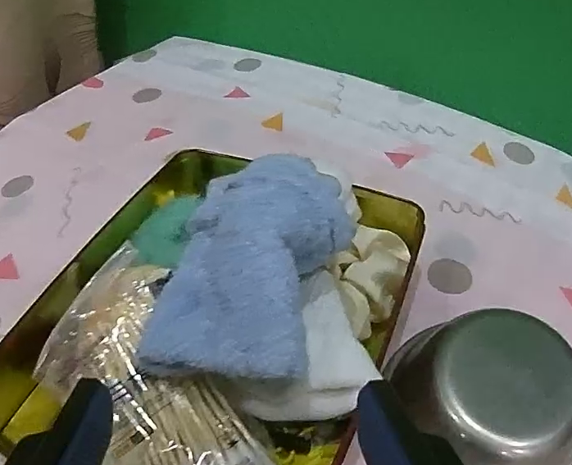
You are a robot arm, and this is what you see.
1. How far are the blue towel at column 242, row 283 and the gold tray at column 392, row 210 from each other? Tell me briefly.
About 15.6 cm apart.
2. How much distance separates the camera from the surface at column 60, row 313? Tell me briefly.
The camera is 26.5 cm from the surface at column 60, row 313.
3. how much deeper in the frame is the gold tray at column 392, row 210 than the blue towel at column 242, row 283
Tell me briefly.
Approximately 12.7 cm.
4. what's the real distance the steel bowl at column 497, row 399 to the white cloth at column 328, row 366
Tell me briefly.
About 8.9 cm.
